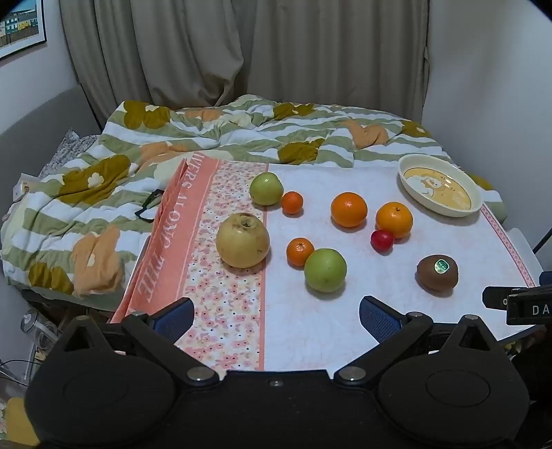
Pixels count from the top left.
Smaller in real life: the round green apple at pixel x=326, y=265 or the small red fruit at pixel x=382, y=240? Answer: The small red fruit.
The round green apple is the target. Which way does the plate at pixel x=437, y=184 have to move in the image to reach it, right or left? Answer: Left.
compared to the round green apple, is the plate at pixel x=437, y=184 farther from or closer to the camera? Answer: Farther.
can you tell me if the round green apple is down or up from the plate at pixel x=437, y=184 in the picture? Answer: Down.
What 3D move in camera directions (left/right, up/down, forward/back) takes the plate at pixel x=437, y=184 to the position of the small red fruit at pixel x=382, y=240? Answer: 20 centimetres left; 12 centimetres down; 12 centimetres back.
